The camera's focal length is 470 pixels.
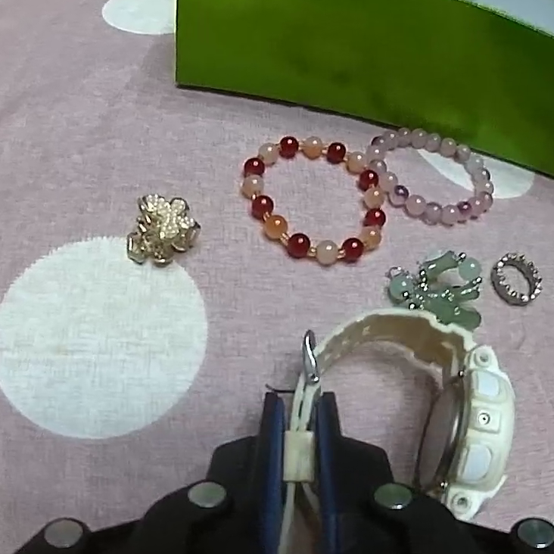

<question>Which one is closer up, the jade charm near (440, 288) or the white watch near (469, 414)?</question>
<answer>the white watch</answer>
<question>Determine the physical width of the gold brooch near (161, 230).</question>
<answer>22mm</answer>
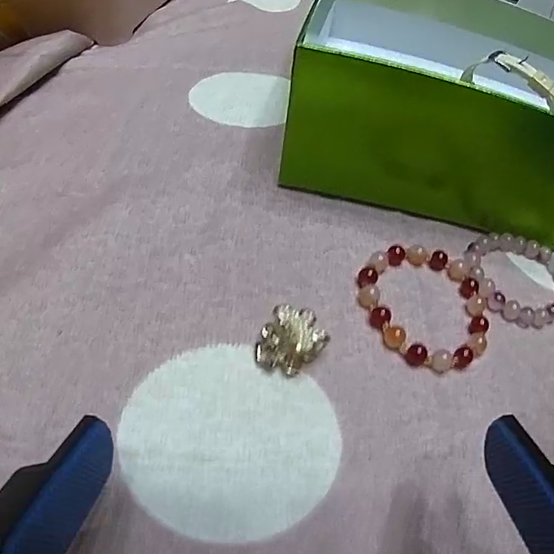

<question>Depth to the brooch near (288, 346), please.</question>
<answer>156mm</answer>
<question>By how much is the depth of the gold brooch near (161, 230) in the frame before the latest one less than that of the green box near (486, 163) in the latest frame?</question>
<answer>42mm</answer>
